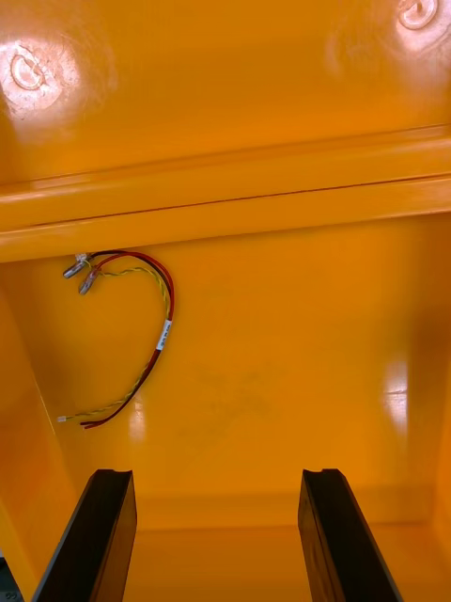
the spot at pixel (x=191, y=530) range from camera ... 0.326 m
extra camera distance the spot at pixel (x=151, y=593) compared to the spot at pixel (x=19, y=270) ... 0.040 m
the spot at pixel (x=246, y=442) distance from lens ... 0.290 m
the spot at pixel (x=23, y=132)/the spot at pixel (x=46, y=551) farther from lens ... The spot at pixel (x=46, y=551)
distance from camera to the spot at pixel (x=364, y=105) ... 0.202 m
